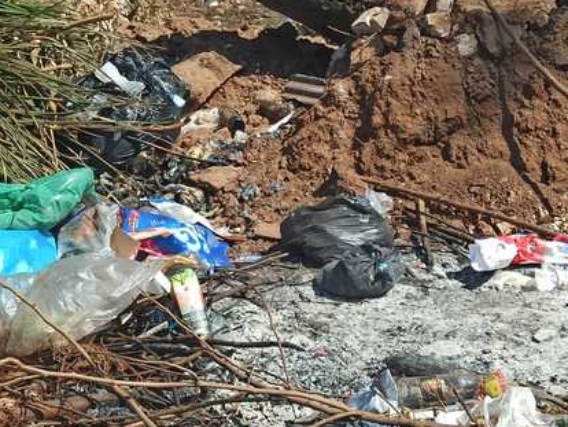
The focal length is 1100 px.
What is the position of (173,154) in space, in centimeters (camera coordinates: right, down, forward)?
(-72, -38, 714)

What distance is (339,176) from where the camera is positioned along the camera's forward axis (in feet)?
22.0

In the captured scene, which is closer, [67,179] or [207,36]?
[67,179]

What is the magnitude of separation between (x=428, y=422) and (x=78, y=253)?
226 centimetres

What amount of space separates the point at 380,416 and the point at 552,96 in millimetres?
3429

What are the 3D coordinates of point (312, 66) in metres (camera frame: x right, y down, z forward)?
(0.22, -1.17, 8.74)

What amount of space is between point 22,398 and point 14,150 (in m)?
2.20

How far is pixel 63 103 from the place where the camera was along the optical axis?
6751 millimetres

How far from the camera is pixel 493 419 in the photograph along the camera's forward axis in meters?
4.21

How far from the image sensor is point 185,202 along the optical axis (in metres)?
6.89

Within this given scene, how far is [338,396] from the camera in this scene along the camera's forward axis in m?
4.51

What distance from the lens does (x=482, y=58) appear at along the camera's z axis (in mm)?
6854

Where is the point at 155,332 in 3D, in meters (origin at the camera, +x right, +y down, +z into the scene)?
(-0.57, 0.53, 4.91)

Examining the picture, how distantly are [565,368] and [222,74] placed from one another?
4.30 meters

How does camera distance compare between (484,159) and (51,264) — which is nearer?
(51,264)

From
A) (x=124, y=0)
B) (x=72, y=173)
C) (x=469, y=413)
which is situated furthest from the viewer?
(x=124, y=0)

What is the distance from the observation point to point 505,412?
4.19 m

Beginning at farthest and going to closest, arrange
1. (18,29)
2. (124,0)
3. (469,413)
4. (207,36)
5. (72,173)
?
1. (124,0)
2. (207,36)
3. (18,29)
4. (72,173)
5. (469,413)

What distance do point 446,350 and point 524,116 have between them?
87.1 inches

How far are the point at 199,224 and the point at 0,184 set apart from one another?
1.14 metres

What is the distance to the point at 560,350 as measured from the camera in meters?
4.92

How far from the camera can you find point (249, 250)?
6325 mm

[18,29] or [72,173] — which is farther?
[18,29]
